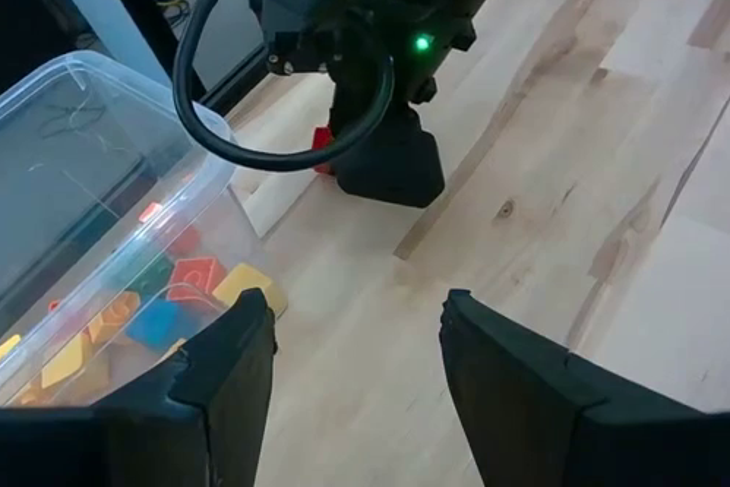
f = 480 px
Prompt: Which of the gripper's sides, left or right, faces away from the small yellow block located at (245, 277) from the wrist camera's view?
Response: right

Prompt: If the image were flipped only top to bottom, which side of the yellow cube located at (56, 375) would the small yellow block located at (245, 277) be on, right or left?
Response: right

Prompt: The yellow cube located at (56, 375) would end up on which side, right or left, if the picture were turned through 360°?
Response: left

